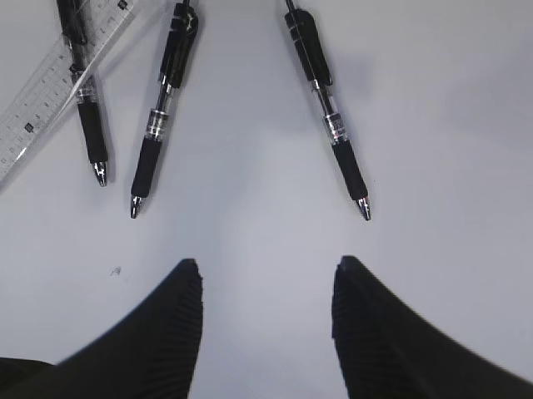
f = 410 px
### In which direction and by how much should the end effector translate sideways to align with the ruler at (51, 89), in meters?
left 0.131 m

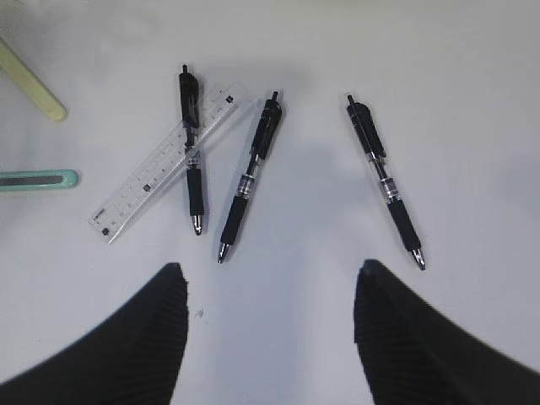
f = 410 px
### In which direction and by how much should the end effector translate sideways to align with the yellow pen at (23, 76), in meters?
left 0.212 m

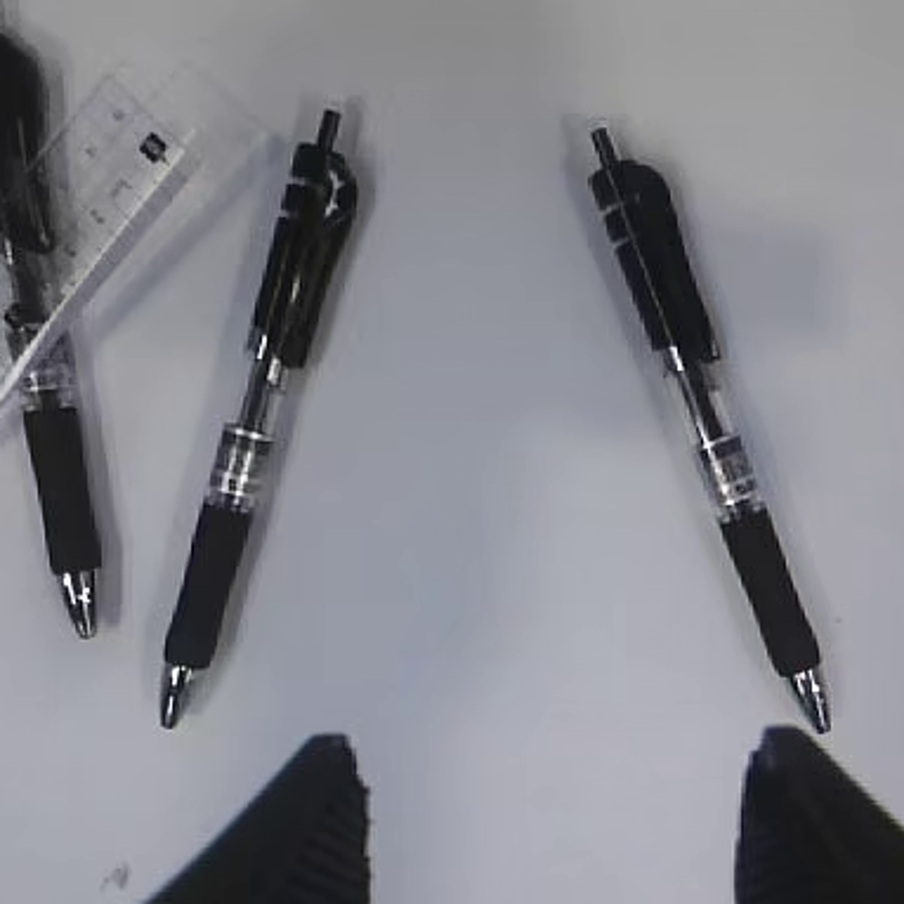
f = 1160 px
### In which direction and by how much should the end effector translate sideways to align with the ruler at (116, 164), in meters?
left 0.091 m

